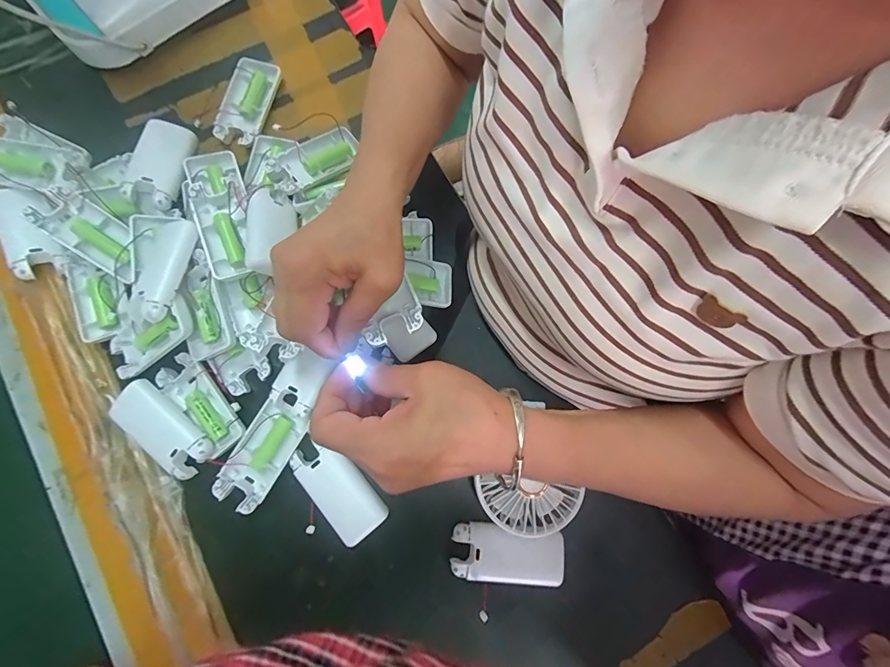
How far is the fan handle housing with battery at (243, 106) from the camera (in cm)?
41.2
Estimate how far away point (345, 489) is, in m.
0.33
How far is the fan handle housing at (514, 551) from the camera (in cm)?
33.8
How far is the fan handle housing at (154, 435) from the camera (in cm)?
34.4
